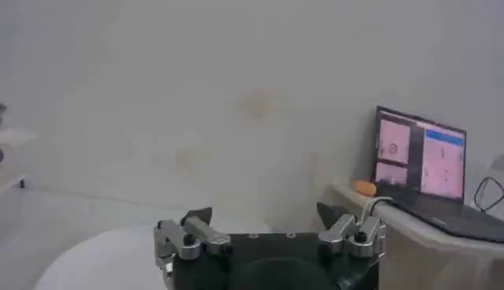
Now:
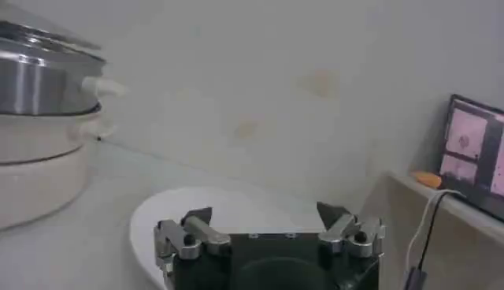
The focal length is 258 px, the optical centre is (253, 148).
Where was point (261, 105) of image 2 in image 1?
[198, 132]
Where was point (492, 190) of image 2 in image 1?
[422, 190]
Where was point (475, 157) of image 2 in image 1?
[404, 162]
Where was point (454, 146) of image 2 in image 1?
[385, 153]
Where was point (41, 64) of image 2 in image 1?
out of view
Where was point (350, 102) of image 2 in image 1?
[286, 122]
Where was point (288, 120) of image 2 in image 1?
[228, 145]
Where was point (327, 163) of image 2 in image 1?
[272, 182]
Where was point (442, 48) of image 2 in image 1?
[362, 66]
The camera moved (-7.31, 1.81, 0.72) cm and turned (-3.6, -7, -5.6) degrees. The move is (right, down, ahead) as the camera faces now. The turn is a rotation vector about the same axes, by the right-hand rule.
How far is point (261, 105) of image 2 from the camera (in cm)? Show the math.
In image 1: (198, 132)
Lens distortion: small
Corrected for the turn = (198, 132) rotated by (3.6, 7, 5.6) degrees = (233, 112)
Shift in x = 233 - 261 = -28 px
Pixels from centre = 233 - 253 = -20 px
Depth = (focal length * move right - pixels from centre * move ahead) / shift = (258 * (-7.31) - (-20) * 0.72) / (-28) = (-1885.98 - (-14.4)) / (-28) = -1871.58 / (-28) = 66.8 cm
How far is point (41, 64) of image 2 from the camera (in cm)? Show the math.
In image 1: out of view, so can't triangulate
Depth by eye ≈ 27.0 cm
